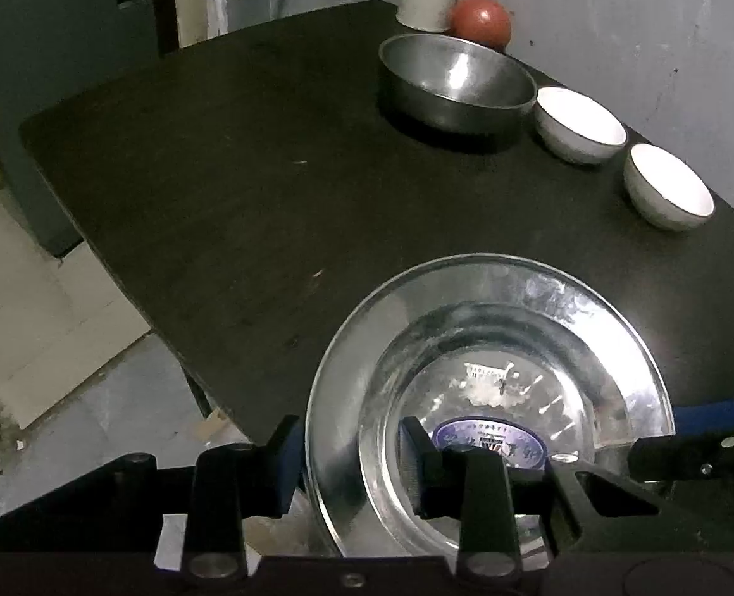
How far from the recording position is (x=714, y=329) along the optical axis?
0.28 m

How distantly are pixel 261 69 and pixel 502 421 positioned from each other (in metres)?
0.37

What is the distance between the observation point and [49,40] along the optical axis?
0.72 meters

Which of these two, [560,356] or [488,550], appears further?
[560,356]

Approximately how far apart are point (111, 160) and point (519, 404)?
30.9 centimetres

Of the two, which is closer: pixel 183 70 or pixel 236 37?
pixel 183 70

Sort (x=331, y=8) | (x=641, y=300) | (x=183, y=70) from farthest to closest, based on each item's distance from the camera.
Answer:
1. (x=331, y=8)
2. (x=183, y=70)
3. (x=641, y=300)

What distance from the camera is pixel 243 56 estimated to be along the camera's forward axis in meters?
0.41

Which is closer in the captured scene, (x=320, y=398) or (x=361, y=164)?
(x=320, y=398)

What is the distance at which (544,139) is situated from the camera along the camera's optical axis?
0.36m

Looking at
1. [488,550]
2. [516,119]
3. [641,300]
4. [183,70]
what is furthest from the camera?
[183,70]

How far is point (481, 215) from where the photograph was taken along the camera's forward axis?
0.31 m

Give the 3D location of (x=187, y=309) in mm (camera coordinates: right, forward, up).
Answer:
(-94, 237, -5)

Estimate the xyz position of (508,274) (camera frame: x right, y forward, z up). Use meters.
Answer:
(0.066, 0.215, 0.011)

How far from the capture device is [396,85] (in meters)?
0.32

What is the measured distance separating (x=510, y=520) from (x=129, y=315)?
1175 millimetres

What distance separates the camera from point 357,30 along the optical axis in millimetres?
477

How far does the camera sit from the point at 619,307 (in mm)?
279

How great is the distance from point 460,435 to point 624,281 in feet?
0.62

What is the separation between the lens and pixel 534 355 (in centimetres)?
21.4

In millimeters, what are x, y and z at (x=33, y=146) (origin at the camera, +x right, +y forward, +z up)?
(-270, 302, 126)

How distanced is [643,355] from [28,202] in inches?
49.69

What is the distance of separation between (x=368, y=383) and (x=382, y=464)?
0.104 feet
